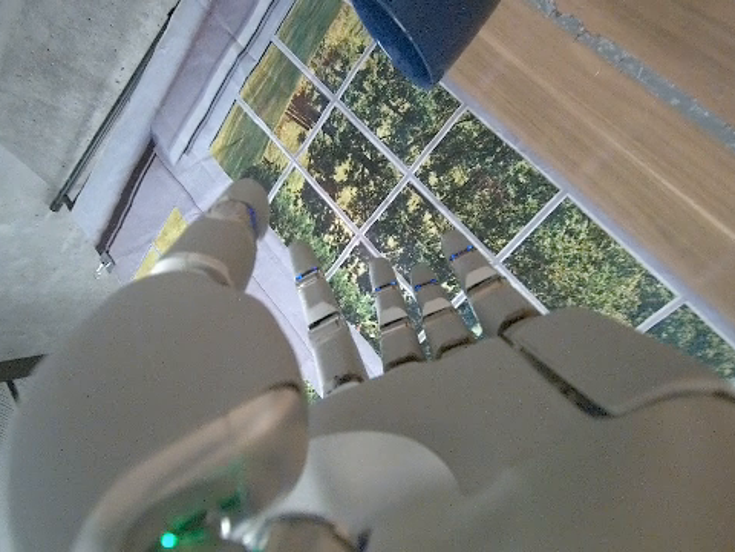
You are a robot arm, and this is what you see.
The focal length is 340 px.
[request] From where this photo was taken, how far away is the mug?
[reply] That's 0.208 metres.
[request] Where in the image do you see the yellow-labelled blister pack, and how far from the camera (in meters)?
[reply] I can't tell, because I don't see any yellow-labelled blister pack.
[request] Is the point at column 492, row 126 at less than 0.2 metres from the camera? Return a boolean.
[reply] False
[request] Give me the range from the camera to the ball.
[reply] I'd need a view that shows the ball, and this one doesn't.
